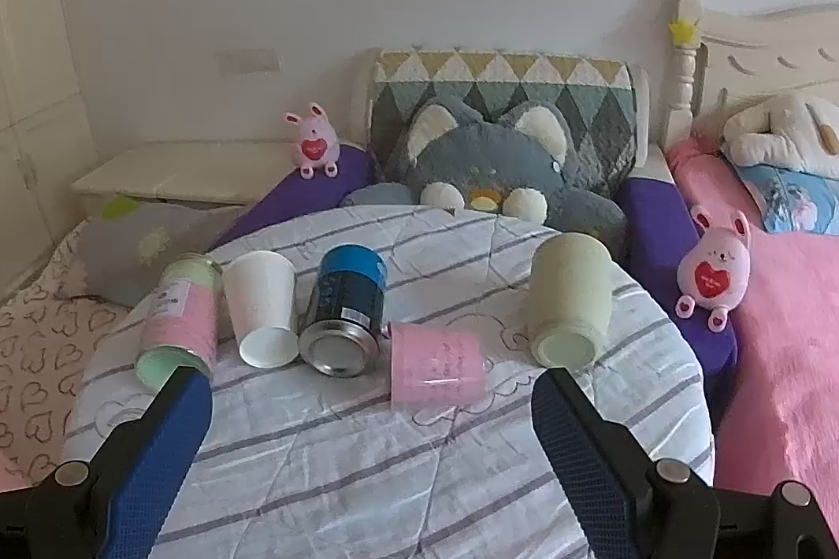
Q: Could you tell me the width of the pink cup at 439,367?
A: 65 millimetres
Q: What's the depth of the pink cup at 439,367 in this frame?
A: 327 millimetres
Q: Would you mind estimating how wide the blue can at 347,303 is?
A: 59 millimetres
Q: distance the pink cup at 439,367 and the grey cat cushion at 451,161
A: 760 millimetres
